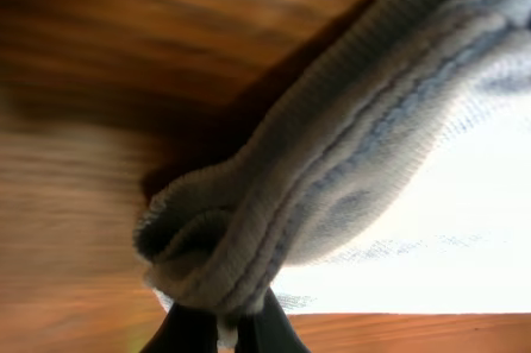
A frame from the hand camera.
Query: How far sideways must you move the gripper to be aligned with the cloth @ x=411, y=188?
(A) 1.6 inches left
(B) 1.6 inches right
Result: (B) 1.6 inches right
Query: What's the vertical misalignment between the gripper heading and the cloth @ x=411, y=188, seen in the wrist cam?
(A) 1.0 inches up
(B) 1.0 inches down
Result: (A) 1.0 inches up
